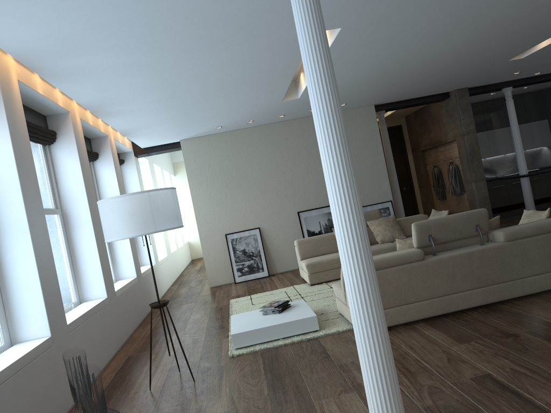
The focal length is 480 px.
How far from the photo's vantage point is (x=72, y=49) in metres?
3.97

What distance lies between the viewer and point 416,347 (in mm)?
3965

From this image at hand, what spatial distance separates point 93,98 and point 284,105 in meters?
3.48

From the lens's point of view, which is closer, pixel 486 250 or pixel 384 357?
pixel 384 357

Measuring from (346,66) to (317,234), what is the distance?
406cm

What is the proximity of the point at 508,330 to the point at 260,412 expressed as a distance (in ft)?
7.05

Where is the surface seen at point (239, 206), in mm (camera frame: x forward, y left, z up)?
(9550, 727, 5)

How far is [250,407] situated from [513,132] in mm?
9506

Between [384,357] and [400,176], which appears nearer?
[384,357]

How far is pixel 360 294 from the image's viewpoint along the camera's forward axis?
254 centimetres

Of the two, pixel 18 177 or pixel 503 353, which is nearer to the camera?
pixel 503 353

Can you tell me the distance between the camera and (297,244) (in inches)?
318

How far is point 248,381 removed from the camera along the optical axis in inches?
156

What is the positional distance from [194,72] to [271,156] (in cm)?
444

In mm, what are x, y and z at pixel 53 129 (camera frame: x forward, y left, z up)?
(5838, 2716, 945)

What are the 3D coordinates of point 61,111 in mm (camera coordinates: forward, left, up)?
(5737, 2572, 1148)

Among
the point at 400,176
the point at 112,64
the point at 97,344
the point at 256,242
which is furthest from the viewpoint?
the point at 400,176

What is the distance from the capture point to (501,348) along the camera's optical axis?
11.8ft

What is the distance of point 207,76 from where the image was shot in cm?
552

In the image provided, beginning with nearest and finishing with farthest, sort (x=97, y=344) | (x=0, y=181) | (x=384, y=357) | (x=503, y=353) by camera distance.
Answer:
1. (x=384, y=357)
2. (x=503, y=353)
3. (x=0, y=181)
4. (x=97, y=344)

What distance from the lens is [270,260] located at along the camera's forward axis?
9.60 m

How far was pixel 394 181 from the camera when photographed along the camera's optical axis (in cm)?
1027

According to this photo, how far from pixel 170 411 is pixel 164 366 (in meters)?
1.23
